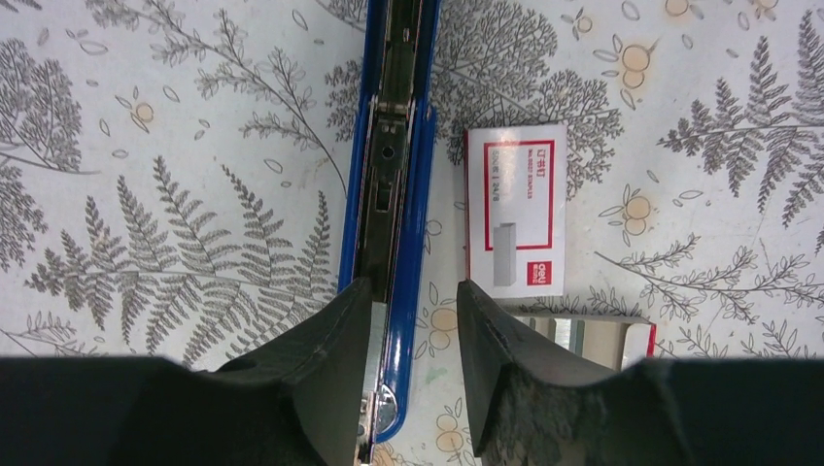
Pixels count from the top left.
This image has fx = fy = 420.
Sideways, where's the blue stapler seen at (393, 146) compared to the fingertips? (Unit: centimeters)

0.7 centimetres left.

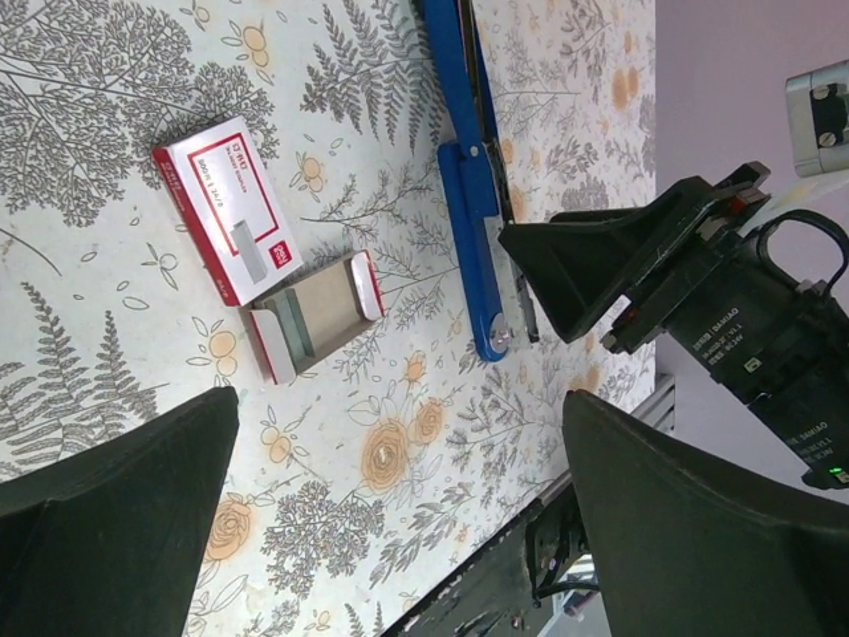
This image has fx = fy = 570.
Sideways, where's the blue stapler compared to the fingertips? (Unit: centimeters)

3.9 centimetres right.

